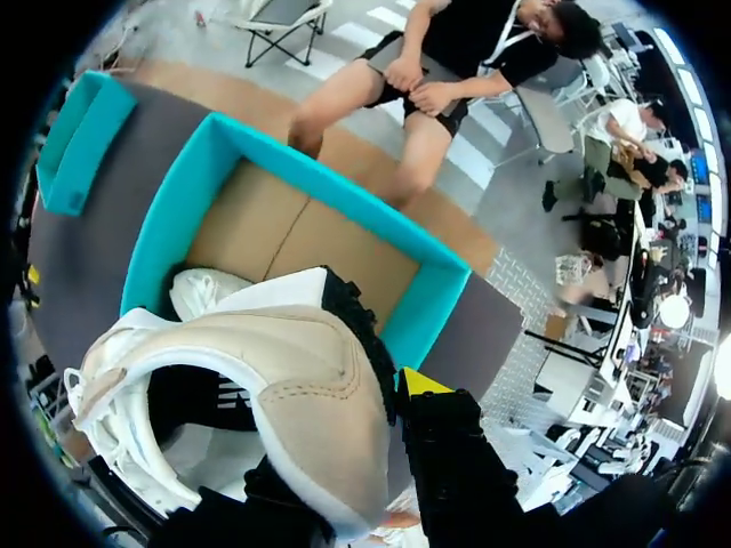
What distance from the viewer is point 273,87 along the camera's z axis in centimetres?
89.9

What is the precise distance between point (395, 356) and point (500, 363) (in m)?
0.333

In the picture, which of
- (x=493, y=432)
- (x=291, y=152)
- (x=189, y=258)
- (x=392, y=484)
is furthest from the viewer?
(x=493, y=432)

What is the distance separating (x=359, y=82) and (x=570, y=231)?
2.047 metres

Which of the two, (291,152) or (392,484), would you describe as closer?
(291,152)

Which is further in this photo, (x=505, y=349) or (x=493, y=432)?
(x=493, y=432)

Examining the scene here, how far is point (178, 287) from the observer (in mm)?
246

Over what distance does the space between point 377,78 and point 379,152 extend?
1.811ft

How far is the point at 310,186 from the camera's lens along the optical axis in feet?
0.971

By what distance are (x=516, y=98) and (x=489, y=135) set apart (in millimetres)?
643

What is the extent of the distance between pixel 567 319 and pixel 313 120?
6.605 ft

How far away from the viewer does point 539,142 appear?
90.1 cm

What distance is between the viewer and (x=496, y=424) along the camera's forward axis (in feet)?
4.310

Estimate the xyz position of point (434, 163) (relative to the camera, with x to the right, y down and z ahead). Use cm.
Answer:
(15.1, -33.8, 62.4)

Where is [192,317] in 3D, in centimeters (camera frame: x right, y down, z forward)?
(-25.8, 5.0, 24.9)

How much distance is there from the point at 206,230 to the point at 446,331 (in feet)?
1.516

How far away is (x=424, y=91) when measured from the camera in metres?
0.525

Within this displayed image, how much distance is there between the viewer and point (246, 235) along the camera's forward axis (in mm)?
322

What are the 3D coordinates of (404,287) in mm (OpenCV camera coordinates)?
(38, 10, 400)

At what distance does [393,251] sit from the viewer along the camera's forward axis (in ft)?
1.267

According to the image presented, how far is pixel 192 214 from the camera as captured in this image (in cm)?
25.7

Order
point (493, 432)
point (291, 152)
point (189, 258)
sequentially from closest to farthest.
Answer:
point (291, 152) < point (189, 258) < point (493, 432)

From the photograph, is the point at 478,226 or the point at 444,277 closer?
the point at 444,277
